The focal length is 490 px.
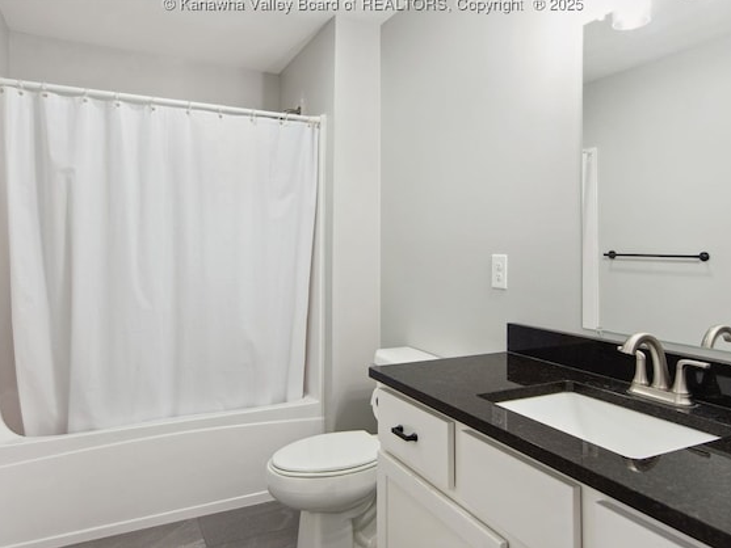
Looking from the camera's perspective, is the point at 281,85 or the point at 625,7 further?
the point at 281,85

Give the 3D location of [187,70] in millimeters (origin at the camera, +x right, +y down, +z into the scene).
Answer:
(-1124, -1286, 3072)

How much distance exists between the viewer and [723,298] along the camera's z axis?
1103 millimetres

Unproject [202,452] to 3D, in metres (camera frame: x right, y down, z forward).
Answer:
(-0.76, 0.84, 2.30)

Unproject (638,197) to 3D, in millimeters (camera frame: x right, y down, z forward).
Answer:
(736, -207, 1297)

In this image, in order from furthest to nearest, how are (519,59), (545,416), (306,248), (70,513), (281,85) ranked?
(281,85) > (306,248) > (70,513) > (519,59) > (545,416)

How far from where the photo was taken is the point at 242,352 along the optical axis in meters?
2.48

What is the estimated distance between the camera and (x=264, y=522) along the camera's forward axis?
221cm

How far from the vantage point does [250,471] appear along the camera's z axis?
7.82 ft

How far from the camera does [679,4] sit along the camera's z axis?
47.7 inches

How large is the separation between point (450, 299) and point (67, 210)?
1.71 metres

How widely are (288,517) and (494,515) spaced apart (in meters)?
1.60

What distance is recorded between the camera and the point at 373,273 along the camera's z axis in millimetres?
2599

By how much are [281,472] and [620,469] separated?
129 centimetres

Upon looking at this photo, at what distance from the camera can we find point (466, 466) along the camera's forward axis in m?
1.02

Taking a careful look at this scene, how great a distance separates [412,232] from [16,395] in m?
1.95

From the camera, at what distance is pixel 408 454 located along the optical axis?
123 cm

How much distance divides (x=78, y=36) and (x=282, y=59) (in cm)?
113

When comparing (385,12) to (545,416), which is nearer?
(545,416)

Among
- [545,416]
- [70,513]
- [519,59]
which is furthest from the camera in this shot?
[70,513]

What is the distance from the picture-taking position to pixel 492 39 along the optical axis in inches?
70.5

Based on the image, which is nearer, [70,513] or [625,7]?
[625,7]

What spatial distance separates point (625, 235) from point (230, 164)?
182 centimetres
